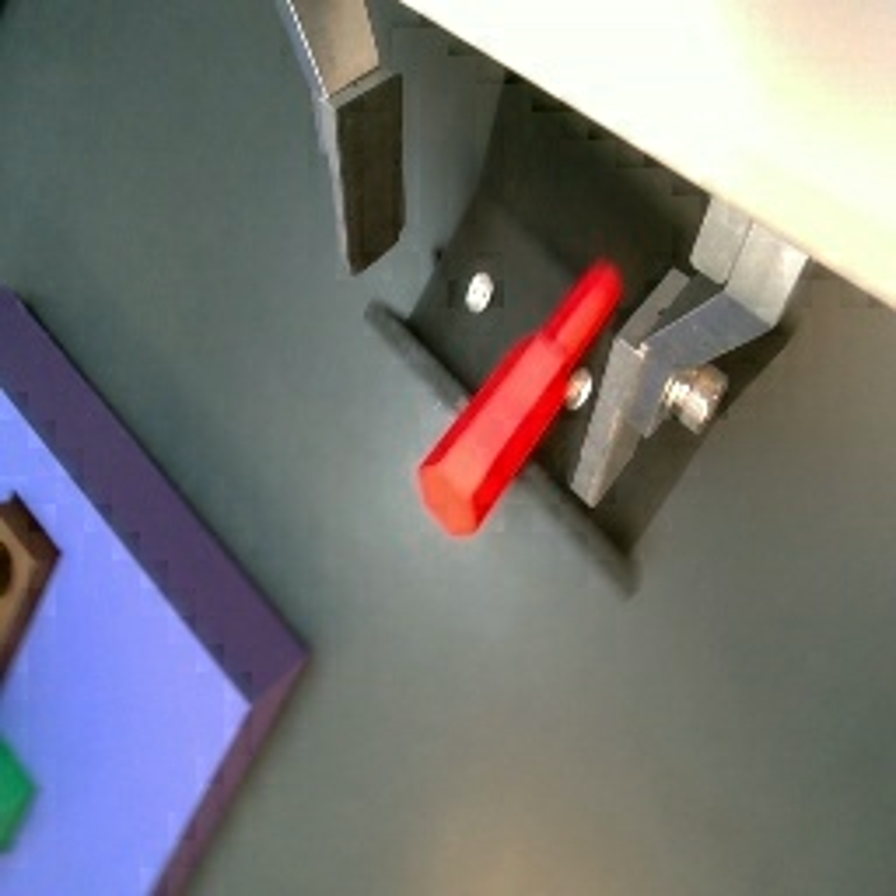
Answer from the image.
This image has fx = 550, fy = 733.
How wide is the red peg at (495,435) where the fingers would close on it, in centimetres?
2.3 cm.

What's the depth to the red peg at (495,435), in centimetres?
16.5 cm.

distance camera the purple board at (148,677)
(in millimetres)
226 mm.

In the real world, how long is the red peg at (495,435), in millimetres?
102 mm.

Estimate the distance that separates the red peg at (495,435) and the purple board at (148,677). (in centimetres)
16.7 cm.

